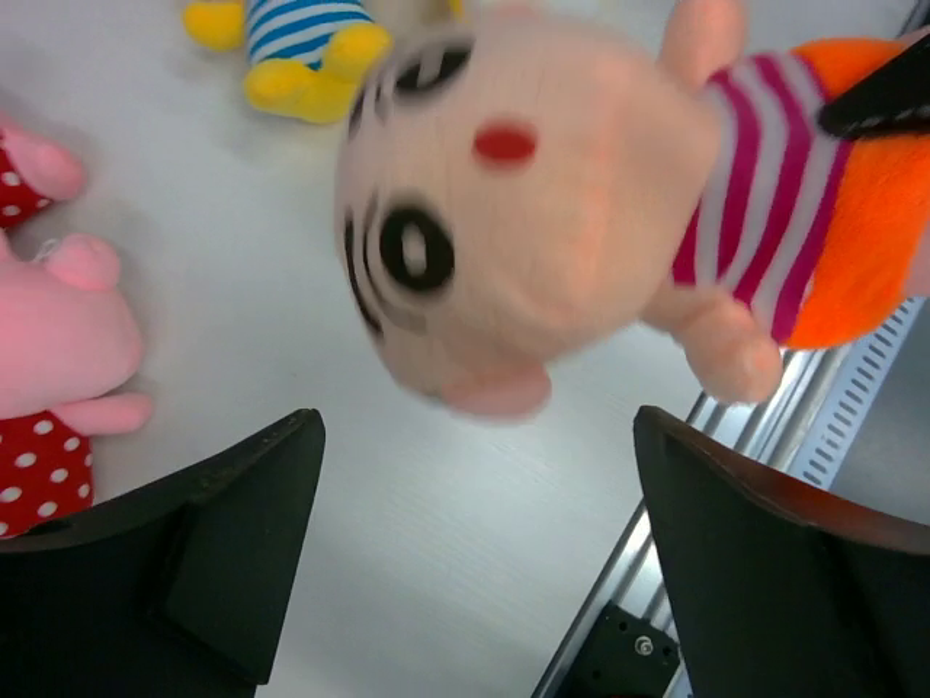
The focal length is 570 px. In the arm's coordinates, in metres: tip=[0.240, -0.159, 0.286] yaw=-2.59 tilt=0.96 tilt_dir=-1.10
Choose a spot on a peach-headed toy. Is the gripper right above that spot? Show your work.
Peach-headed toy: at (550, 185)
Going straight down, the gripper lands at: (437, 409)
Gap right in the image ≈ 0.014 m
Gap up in the image ≈ 0.054 m
Image right, in the arm's axes = (cos(yaw), sin(yaw)) = (cos(-2.59), sin(-2.59)) = (-0.852, -0.524)
Image up, in the arm's axes = (-sin(yaw), cos(yaw)) = (0.524, -0.852)
Move = gap right × image right + gap up × image up = 0.014 × (-0.852, -0.524) + 0.054 × (0.524, -0.852) = (0.016, -0.053) m
New position = tip + move = (0.240, -0.159) + (0.016, -0.053) = (0.256, -0.212) m
Distance to move = √(0.016² + (-0.053)²) = 0.055 m
Lined up (within 0.02 m)? 0.055 ≥ 0.02, so no
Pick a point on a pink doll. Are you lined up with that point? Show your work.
Pink doll: at (73, 342)
Going straight down, the gripper lands at: (437, 409)
Gap right in the image ≈ -0.209 m
Gap up in the image ≈ 0.038 m
Image right, in the arm's axes = (cos(yaw), sin(yaw)) = (cos(-2.59), sin(-2.59)) = (-0.852, -0.524)
Image up, in the arm's axes = (-sin(yaw), cos(yaw)) = (0.524, -0.852)
Move = gap right × image right + gap up × image up = -0.209 × (-0.852, -0.524) + 0.038 × (0.524, -0.852) = (0.198, 0.077) m
New position = tip + move = (0.240, -0.159) + (0.198, 0.077) = (0.438, -0.082) m
Distance to move = √(0.198² + 0.077²) = 0.212 m
Lined up (within 0.02 m)? 0.212 ≥ 0.02, so no
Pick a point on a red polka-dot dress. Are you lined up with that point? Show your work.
Red polka-dot dress: at (47, 458)
Going straight down, the gripper lands at: (437, 409)
Gap right in the image ≈ -0.229 m
Gap up in the image ≈ -0.028 m
Image right, in the arm's axes = (cos(yaw), sin(yaw)) = (cos(-2.59), sin(-2.59)) = (-0.852, -0.524)
Image up, in the arm's axes = (-sin(yaw), cos(yaw)) = (0.524, -0.852)
Move = gap right × image right + gap up × image up = -0.229 × (-0.852, -0.524) + (-0.028) × (0.524, -0.852) = (0.180, 0.144) m
New position = tip + move = (0.240, -0.159) + (0.180, 0.144) = (0.420, -0.015) m
Distance to move = √(0.180² + 0.144²) = 0.231 m
Lined up (within 0.02 m)? 0.231 ≥ 0.02, so no
